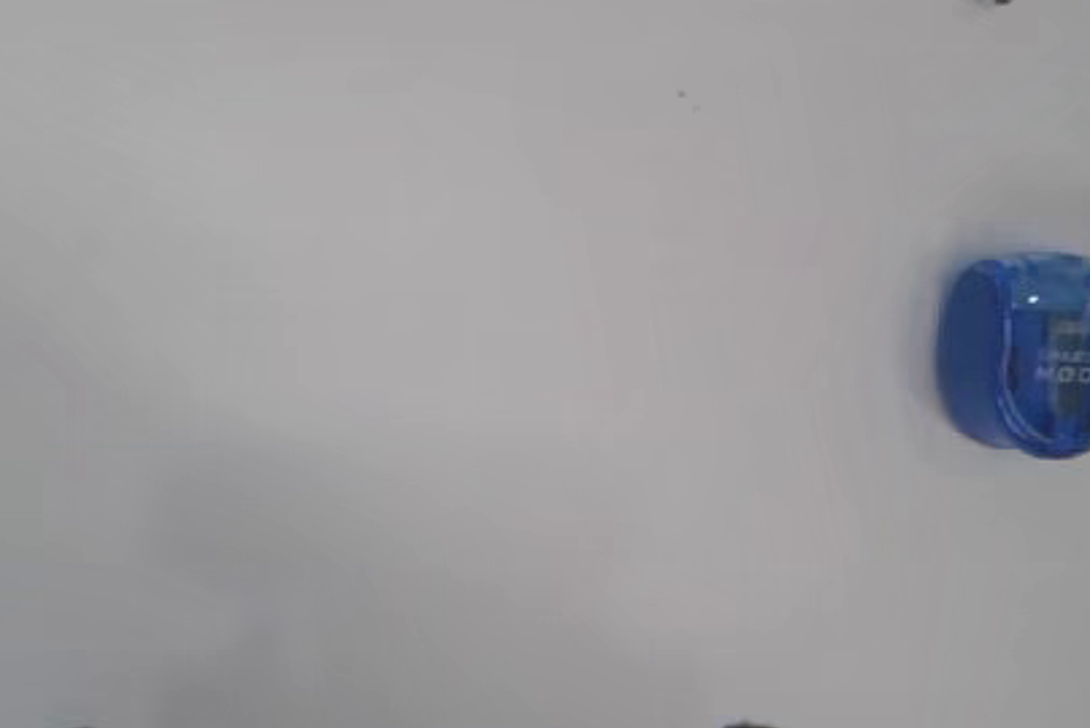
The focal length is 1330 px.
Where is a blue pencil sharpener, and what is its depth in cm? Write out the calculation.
Position in the image: (1042, 350)
Endpoints: (1021, 447), (1059, 256)
Span in the image = √((1059 - 1021)² + (447 - 256)²) = 195 px
Actual span ≈ 3.8 cm
Distance from the camera = focal length · actual span / span in the image = 1330 · 3.8 / 195 = 25.9 cm
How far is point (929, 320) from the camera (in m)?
0.273
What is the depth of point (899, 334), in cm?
27.3
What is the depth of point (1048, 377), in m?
0.259
